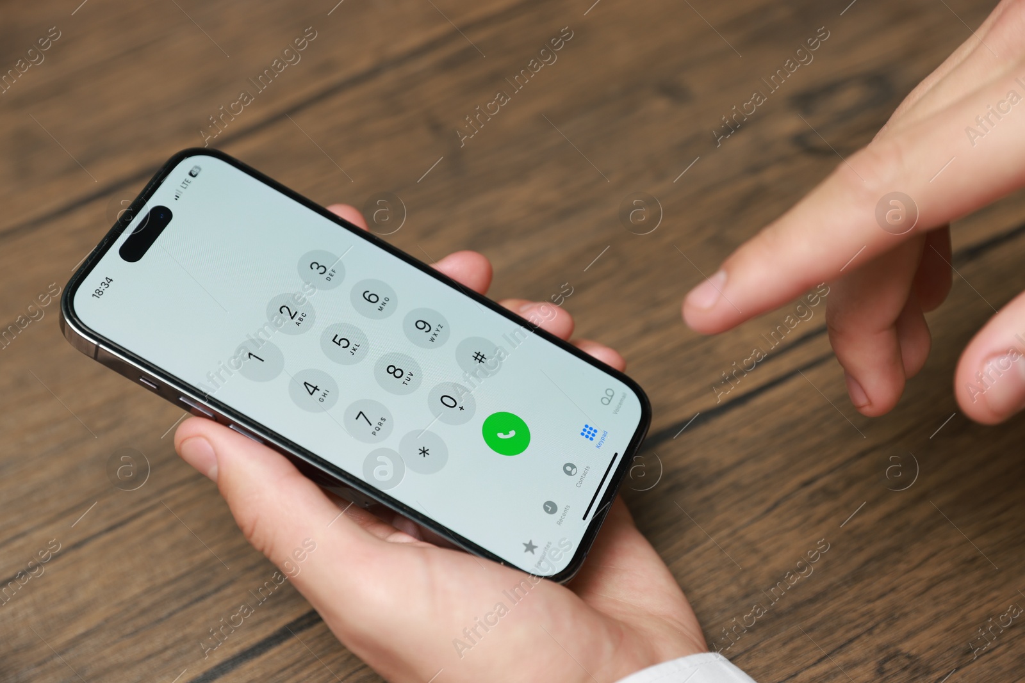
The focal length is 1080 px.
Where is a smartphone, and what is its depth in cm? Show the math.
Location: (356, 361)
Edge pixels: (106, 239), (614, 493)
Size in the image = √((614 - 106)² + (493 - 239)²) = 568 px
Real size ≈ 13.6 cm
Distance from the camera = focal length · real size / size in the image = 1080 · 13.6 / 568 = 25.9 cm
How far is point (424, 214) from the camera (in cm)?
31.5
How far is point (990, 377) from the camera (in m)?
0.181
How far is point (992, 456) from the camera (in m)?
0.282
